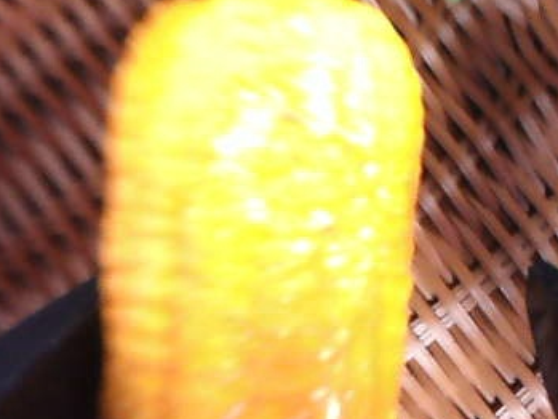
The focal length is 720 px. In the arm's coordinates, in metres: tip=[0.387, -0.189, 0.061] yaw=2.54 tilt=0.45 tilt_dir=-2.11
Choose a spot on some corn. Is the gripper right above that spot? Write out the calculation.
Corn: at (261, 237)
Spot straight below the gripper: (334, 284)
Offset right in the picture ≈ -0.008 m
Offset up in the picture ≈ 0.010 m
Picture right, in the arm's axes = (cos(yaw), sin(yaw)) = (cos(2.54), sin(2.54)) = (-0.824, 0.566)
Picture up, in the arm's axes = (-sin(yaw), cos(yaw)) = (-0.566, -0.824)
Move = offset right × picture right + offset up × picture up = -0.008 × (-0.824, 0.566) + 0.010 × (-0.566, -0.824) = (0.001, -0.013) m
Target = tip + move = (0.387, -0.189) + (0.001, -0.013) = (0.388, -0.202) m
Distance to move = √(0.001² + (-0.013)²) = 0.013 m
Lined up (within 0.02 m)? 0.013 < 0.02, so yes
